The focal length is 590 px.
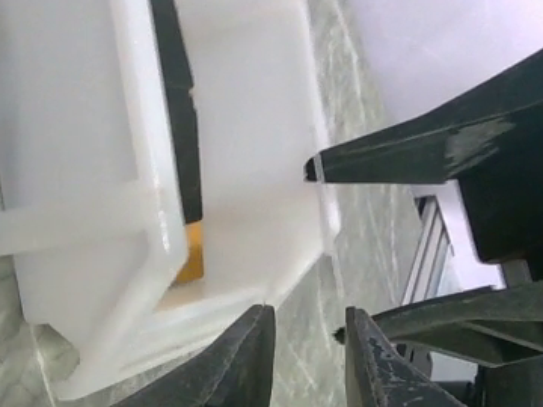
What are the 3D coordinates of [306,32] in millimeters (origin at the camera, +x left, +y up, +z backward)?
(-16, 77, -271)

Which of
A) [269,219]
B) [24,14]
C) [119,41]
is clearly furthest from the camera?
[269,219]

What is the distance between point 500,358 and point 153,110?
0.15 meters

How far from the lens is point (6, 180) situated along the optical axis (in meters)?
0.21

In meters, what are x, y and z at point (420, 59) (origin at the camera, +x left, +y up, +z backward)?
(-0.157, 0.152, -0.623)

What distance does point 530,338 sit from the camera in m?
0.19

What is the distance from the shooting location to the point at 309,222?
10.50 inches

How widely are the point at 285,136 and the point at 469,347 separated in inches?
4.90

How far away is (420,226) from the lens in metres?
0.65

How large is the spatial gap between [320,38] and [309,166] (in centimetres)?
30.8

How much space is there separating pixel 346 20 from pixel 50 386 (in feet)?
1.40

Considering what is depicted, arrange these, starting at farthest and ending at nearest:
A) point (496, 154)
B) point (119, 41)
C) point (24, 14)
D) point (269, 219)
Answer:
point (269, 219), point (496, 154), point (24, 14), point (119, 41)

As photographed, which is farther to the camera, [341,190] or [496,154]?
[341,190]

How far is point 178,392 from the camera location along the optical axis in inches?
3.51

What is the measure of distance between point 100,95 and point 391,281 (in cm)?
40.5

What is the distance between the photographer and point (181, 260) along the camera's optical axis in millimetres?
173

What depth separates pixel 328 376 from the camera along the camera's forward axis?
1.322 ft

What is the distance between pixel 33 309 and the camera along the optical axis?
8.33 inches

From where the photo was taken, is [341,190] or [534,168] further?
[341,190]

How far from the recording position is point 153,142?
171 mm

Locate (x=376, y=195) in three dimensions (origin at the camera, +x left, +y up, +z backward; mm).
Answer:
(-97, 7, -542)

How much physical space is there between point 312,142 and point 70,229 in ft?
0.38

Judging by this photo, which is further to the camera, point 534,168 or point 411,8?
point 411,8
